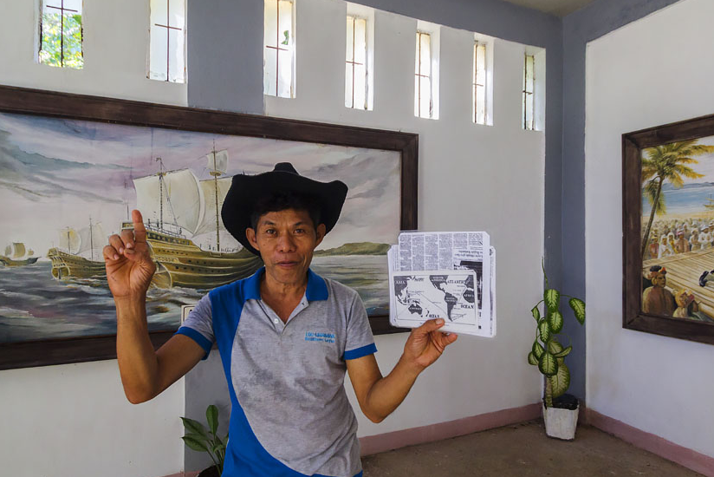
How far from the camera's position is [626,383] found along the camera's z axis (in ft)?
12.1

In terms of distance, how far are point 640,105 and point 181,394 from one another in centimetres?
398

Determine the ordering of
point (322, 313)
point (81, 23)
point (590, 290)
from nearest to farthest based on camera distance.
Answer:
1. point (322, 313)
2. point (81, 23)
3. point (590, 290)

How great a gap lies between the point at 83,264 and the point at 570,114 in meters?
4.04

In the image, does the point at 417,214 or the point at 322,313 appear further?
the point at 417,214

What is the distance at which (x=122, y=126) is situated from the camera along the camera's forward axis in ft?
8.90

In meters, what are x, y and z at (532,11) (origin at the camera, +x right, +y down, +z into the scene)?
(1.57, -2.02, 4.20)

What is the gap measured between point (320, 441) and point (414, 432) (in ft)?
8.33

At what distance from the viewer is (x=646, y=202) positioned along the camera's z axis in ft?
11.6

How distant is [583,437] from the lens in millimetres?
3745

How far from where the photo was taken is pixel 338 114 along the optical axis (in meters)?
3.36

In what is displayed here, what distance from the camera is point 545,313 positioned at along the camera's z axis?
412cm

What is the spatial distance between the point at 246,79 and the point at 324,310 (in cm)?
220

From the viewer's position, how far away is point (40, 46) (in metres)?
2.65

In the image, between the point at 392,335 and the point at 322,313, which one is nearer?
the point at 322,313

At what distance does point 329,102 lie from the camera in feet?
10.9

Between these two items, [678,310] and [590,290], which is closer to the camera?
[678,310]

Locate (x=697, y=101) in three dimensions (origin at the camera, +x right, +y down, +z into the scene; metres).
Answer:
(2.39, -0.96, 3.29)

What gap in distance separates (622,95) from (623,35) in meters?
0.49

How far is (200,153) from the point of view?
2898 millimetres

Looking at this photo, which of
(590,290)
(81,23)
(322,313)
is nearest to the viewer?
(322,313)

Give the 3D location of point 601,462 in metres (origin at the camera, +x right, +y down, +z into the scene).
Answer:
(1.79, 1.64, 3.31)

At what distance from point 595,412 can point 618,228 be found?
1605mm
